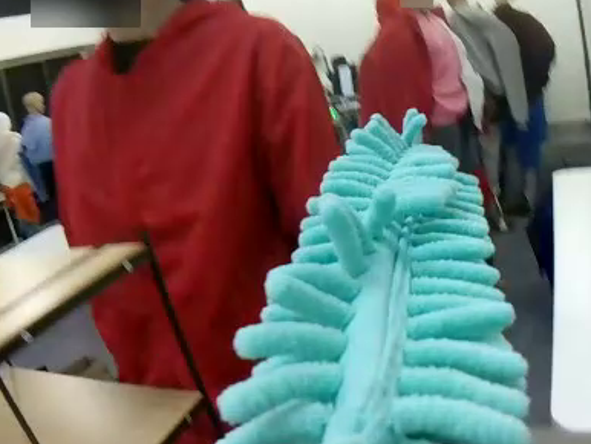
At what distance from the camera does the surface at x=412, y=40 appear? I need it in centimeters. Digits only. 218.8
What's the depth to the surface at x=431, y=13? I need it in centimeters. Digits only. 229.7
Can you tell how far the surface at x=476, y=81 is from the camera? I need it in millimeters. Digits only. 2286
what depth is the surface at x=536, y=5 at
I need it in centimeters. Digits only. 413.8
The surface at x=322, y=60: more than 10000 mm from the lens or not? no
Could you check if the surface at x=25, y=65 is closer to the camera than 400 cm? no
